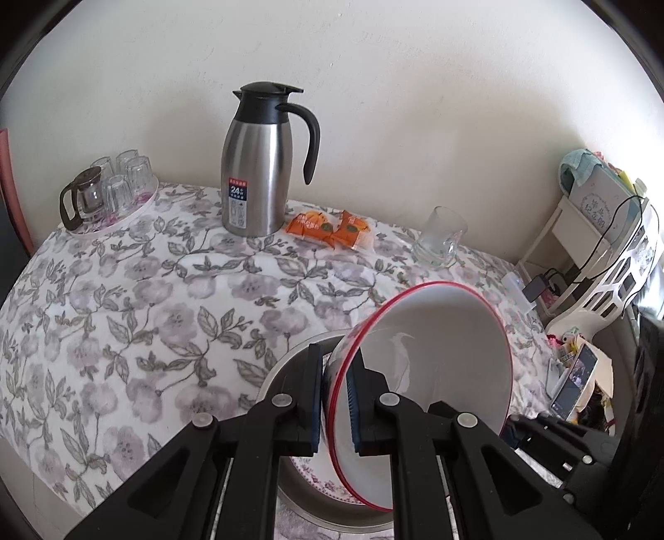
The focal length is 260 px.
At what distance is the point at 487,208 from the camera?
567mm

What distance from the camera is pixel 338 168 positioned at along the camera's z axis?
0.53 meters

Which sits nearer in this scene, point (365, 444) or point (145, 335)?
point (365, 444)

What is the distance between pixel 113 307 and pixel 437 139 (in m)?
0.69

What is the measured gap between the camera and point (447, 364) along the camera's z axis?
5.71 inches

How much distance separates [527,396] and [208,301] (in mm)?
581

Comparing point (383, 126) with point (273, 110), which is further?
point (383, 126)

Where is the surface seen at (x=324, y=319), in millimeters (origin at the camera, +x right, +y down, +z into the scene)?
(-9, 49, 371)

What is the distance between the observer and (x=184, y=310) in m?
0.32

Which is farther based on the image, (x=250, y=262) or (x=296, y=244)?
(x=296, y=244)

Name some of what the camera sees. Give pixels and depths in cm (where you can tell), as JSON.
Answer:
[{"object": "tabletop", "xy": [124, 312], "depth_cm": 28.4}, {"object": "small glass teapot", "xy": [83, 194]}]

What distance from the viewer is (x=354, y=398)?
0.08 metres

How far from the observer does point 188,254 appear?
0.38 m

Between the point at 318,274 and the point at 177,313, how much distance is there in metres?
0.23

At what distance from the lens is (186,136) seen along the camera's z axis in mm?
454

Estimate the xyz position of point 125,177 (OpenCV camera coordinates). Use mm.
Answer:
(-424, -222, 364)

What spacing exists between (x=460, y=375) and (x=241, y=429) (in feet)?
0.44

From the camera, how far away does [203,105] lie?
0.40 meters
